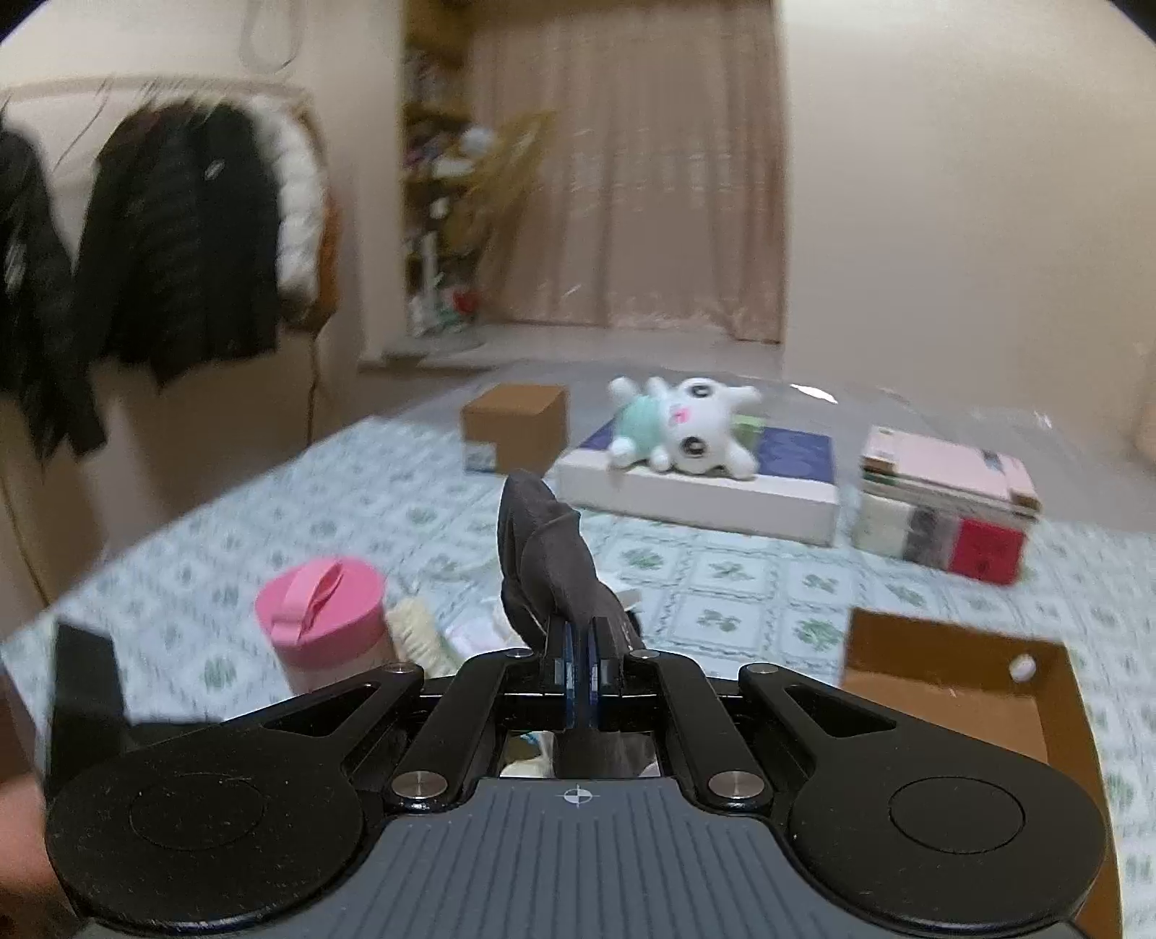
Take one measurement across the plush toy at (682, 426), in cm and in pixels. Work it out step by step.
Actual size ≈ 11.4 cm
Endpoints: (680, 470), (685, 380)
Size in pixels = √((685 − 680)² + (470 − 380)²) = 90 px
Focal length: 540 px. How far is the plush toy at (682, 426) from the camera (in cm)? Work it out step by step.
Distance from the camera = focal length × actual size / size in pixels = 540 × 11.4 / 90 = 68.4 cm
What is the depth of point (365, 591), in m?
0.32
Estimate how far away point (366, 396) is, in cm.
191.8
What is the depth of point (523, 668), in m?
0.10
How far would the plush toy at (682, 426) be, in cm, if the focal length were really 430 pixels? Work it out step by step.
Distance from the camera = focal length × actual size / size in pixels = 430 × 11.4 / 90 = 54.5 cm
